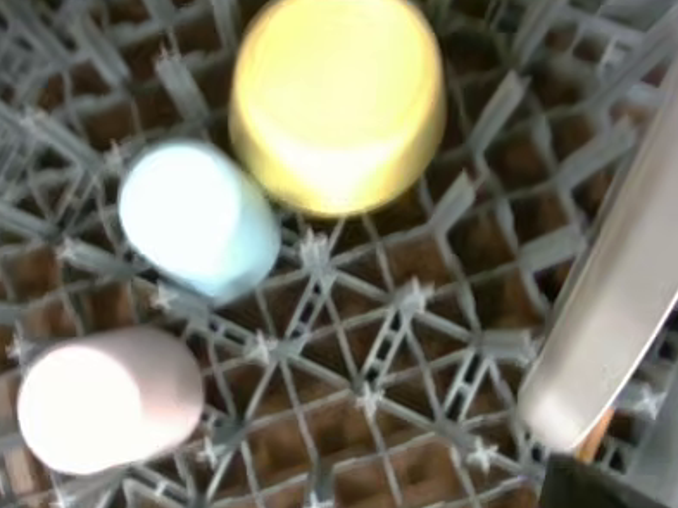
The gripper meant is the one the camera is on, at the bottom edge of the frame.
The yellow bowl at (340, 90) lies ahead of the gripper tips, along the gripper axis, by 0.208 m.
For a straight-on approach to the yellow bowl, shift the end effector 0.034 m right and 0.040 m up.
